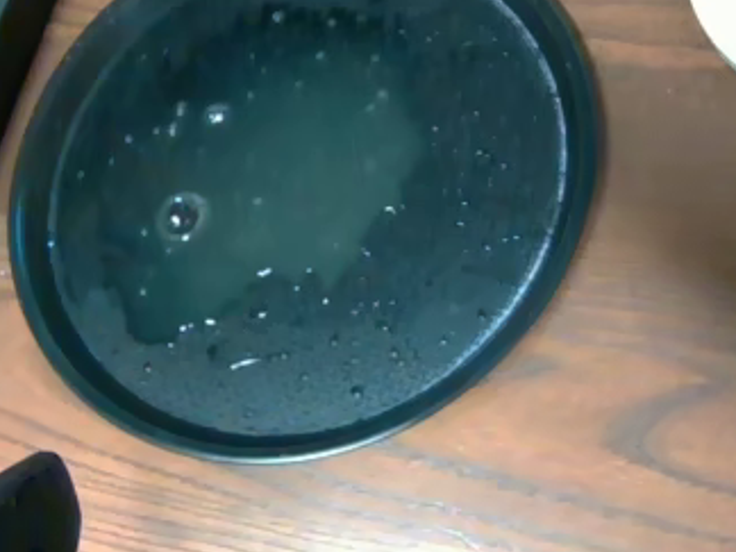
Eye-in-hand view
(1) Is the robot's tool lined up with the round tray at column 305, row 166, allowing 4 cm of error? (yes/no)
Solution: no
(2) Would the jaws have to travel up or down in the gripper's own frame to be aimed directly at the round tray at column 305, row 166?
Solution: down
